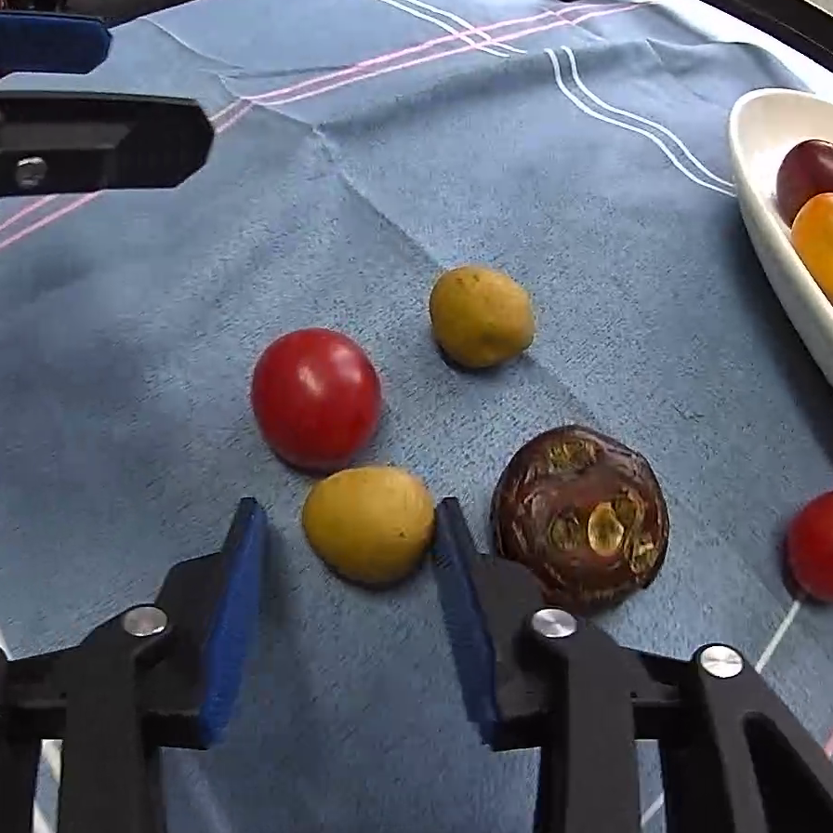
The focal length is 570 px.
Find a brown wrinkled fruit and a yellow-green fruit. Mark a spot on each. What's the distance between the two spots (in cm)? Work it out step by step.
Brown wrinkled fruit: pixel (577, 502), depth: about 10.9 cm
Yellow-green fruit: pixel (371, 519), depth: about 11.1 cm
Offset in the image plane: about 4.3 cm
Depth offset = 11.1 - 10.9 = 0.2 cm
Straight-line distance = sqrt(offset in the image plane^2 + depth offset^2) = sqrt(4.3^2 + 0.2^2) = 4.3 cm
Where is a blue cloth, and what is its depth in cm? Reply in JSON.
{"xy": [4, 473], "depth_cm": 13.6}
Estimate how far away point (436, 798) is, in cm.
9.2
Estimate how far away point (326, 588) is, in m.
0.122
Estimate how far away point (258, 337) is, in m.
0.161
